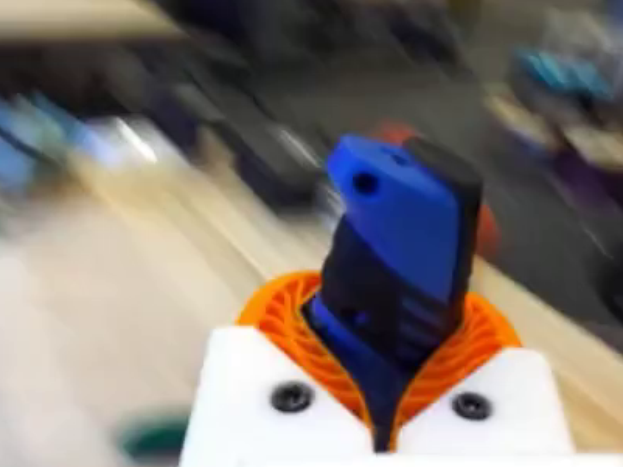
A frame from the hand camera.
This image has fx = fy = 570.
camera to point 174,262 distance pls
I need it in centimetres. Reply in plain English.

Measured from the camera, point 174,262 is 69.9 centimetres away.

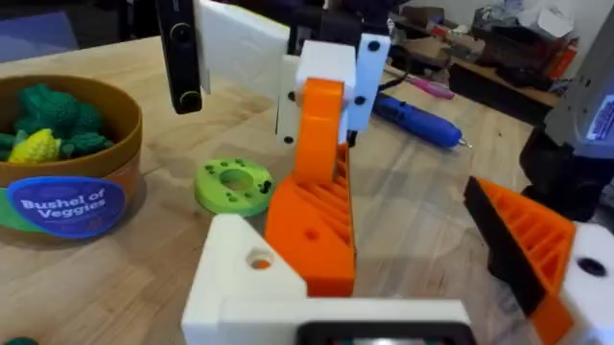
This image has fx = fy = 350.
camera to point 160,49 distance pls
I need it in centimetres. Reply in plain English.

Measured from the camera, point 160,49 is 67.0 centimetres away.

